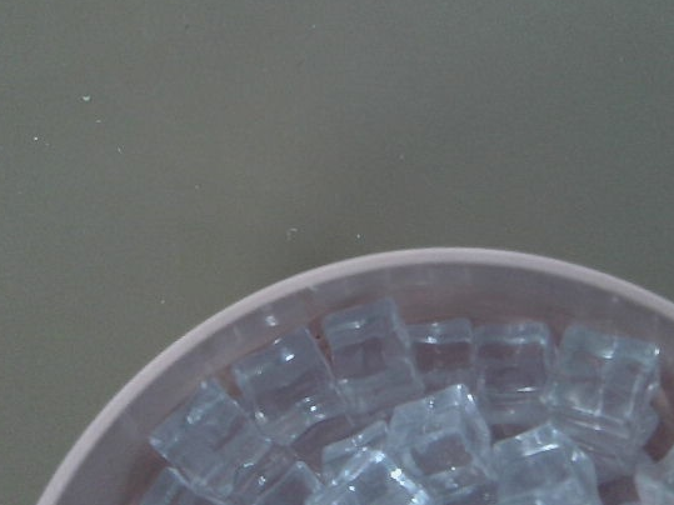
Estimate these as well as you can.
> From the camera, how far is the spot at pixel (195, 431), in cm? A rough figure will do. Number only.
16
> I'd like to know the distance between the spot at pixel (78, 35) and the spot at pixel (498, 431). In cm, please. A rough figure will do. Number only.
21
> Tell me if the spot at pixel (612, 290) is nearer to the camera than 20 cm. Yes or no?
yes
